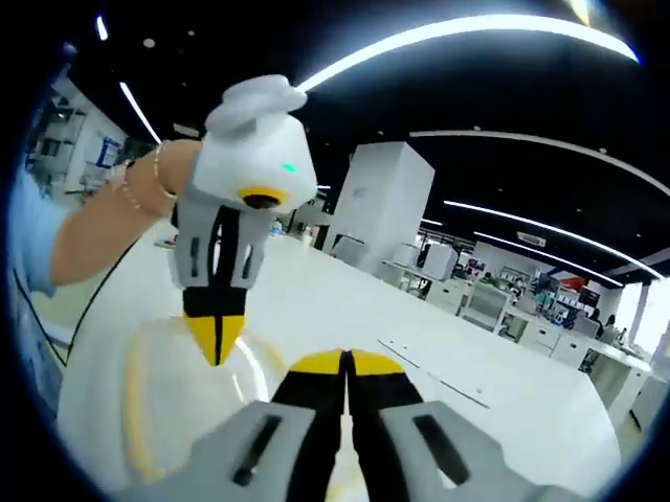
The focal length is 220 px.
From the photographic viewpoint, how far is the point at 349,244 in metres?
2.095

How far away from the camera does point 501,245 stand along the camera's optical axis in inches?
192.89

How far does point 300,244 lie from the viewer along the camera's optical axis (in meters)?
1.716

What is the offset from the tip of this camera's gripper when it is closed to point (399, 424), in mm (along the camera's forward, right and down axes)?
(-82, 3, -9)

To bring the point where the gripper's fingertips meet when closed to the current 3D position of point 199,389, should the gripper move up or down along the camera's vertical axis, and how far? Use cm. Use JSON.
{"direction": "down", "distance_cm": 9.5}

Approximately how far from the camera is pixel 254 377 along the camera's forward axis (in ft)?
0.768

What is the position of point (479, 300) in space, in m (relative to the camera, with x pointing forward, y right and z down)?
(1.931, 1.353, 0.478)

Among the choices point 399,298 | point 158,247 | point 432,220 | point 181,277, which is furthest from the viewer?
point 432,220

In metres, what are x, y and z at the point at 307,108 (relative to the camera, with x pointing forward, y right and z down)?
(3.009, -0.662, -2.398)

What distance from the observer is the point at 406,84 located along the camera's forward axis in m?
1.882

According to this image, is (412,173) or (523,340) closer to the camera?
(523,340)

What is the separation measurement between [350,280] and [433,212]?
522.5 centimetres

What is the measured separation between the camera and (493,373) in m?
0.395

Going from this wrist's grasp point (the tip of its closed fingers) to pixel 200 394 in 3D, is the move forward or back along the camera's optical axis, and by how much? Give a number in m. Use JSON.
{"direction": "forward", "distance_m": 0.034}

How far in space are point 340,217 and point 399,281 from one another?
1435 mm

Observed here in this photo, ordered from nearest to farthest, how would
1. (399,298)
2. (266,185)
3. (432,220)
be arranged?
(266,185) → (399,298) → (432,220)

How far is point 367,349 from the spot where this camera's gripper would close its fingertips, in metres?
0.318

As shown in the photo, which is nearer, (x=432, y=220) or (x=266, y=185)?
(x=266, y=185)

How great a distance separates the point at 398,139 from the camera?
3182 millimetres

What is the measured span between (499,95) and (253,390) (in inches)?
105.81

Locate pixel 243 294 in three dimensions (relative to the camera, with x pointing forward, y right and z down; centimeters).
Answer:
(15.0, -7.8, 3.0)

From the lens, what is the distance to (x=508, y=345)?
2.064ft

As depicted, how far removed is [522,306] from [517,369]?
2.437 m

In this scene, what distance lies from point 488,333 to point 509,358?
0.249 metres

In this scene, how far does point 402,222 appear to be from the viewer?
11.099 feet

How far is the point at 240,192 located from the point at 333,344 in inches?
14.46

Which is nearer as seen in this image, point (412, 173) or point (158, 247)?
point (158, 247)
